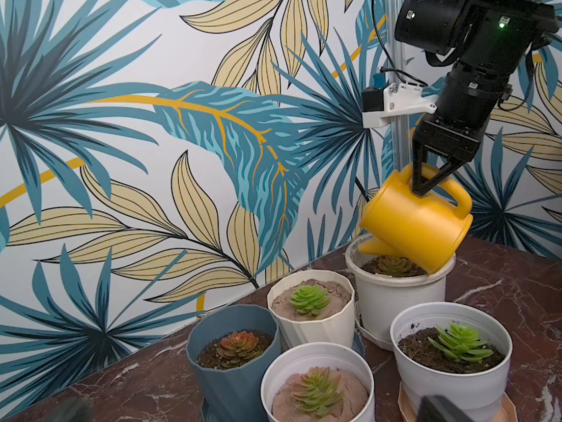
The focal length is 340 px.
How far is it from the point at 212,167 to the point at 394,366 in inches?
19.53

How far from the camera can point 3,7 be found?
1.656 ft

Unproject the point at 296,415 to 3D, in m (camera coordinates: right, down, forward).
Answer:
(0.016, 0.219, 0.393)

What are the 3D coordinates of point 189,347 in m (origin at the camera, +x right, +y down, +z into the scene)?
(-0.134, 0.186, 0.486)

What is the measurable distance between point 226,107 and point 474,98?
48.9 centimetres

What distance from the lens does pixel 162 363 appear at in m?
0.639

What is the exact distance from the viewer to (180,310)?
2.471 ft

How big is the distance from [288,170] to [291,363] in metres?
0.498

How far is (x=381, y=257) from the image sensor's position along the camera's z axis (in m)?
0.631

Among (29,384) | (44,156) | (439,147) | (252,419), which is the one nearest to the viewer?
(439,147)

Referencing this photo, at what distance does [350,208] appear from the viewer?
99.8 centimetres

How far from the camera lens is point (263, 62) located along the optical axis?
77.1cm

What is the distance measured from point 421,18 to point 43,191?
61.9cm

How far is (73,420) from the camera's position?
0.271 feet

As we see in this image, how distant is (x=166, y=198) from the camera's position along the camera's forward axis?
27.44 inches

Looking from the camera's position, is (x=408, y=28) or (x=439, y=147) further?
(x=439, y=147)

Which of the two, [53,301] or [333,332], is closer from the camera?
[333,332]

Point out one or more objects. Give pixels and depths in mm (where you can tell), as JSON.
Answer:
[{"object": "succulent", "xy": [395, 265]}, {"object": "back pot", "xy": [395, 300], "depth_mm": 542}, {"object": "blue pot", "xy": [230, 388], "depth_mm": 433}, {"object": "can", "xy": [416, 229], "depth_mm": 475}, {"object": "ribbed pot", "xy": [310, 331], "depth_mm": 490}]
